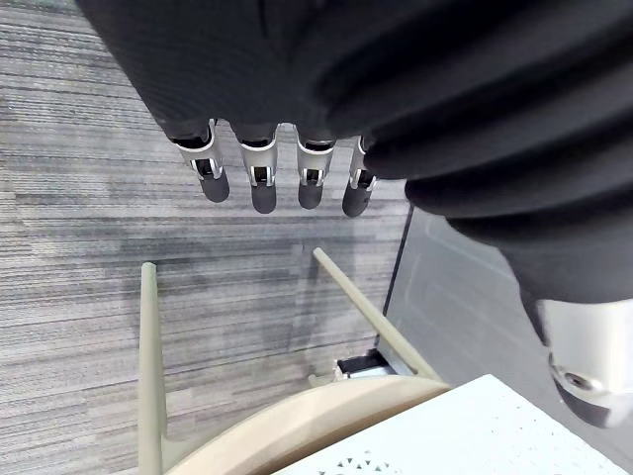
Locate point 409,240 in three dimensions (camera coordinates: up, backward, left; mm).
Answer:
(17, -733, -207)

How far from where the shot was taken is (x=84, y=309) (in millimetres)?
527

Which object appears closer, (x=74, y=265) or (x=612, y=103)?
(x=612, y=103)

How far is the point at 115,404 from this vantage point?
63.4 cm

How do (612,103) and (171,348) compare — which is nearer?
(612,103)

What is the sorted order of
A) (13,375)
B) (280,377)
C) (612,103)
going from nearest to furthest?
1. (612,103)
2. (13,375)
3. (280,377)

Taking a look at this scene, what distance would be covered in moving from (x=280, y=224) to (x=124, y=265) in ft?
0.93

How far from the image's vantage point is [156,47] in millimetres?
49

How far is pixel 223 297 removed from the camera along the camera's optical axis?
620 millimetres

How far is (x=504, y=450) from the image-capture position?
10.12 inches

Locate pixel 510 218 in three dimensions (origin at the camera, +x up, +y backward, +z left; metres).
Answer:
(0.006, -0.065, -0.040)

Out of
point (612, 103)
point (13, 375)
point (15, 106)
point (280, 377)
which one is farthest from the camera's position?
point (280, 377)

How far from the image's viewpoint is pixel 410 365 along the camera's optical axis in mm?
393

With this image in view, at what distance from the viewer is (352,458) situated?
0.25 metres

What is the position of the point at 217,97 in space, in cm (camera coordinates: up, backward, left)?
(3.1, -6.1, 2.2)

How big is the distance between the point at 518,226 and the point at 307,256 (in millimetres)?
599

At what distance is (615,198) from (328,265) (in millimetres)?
571

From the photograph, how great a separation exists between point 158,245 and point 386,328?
412mm

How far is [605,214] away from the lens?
2.07 inches

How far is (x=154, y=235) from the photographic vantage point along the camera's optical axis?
0.52 metres

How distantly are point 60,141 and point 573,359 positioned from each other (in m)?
0.59

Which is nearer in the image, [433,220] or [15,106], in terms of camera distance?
[15,106]

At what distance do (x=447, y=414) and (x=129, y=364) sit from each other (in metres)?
0.61
